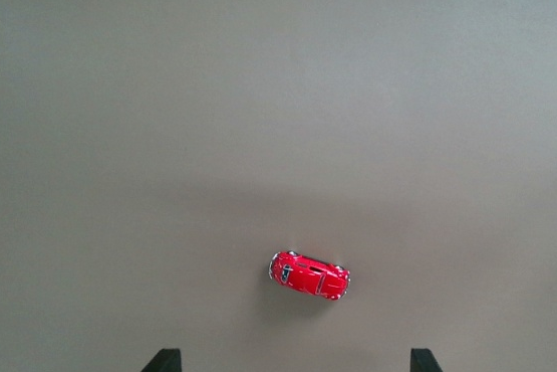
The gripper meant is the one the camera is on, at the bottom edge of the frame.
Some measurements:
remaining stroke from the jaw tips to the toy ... 0.35m
